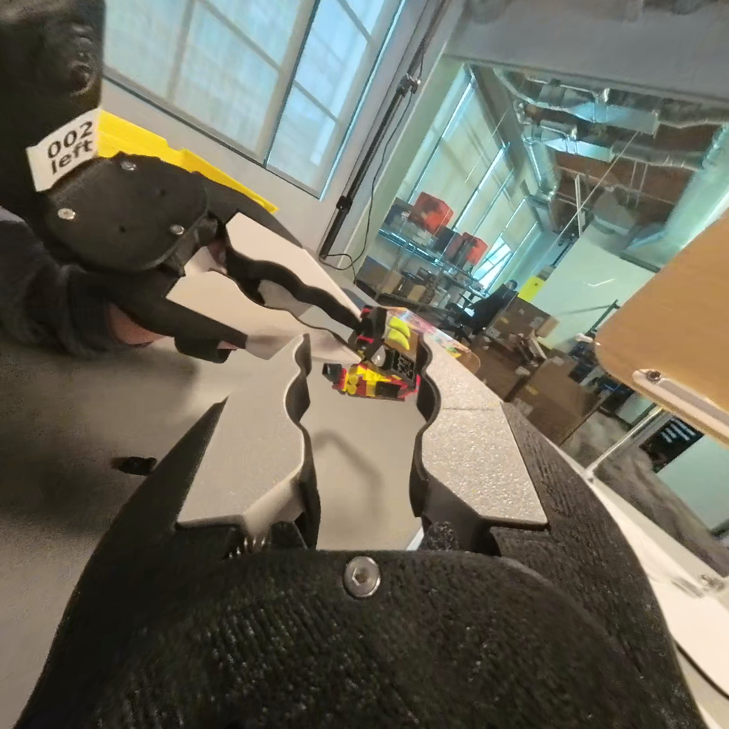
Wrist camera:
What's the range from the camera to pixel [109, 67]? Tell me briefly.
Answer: From the lens, pixel [109, 67] is about 189 centimeters away.
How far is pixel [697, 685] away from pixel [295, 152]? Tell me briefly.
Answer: Pixel [295, 152] lies at a distance from pixel [697, 685] of about 366 centimeters.
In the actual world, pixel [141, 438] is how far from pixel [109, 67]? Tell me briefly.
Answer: The estimated distance from pixel [109, 67] to pixel [141, 438] is 292 centimeters.
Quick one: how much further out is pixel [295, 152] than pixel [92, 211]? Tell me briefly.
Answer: In this image, pixel [295, 152] is behind pixel [92, 211] by roughly 281 centimeters.
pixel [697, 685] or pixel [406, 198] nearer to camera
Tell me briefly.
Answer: Between pixel [697, 685] and pixel [406, 198], the one that comes first in depth is pixel [697, 685].
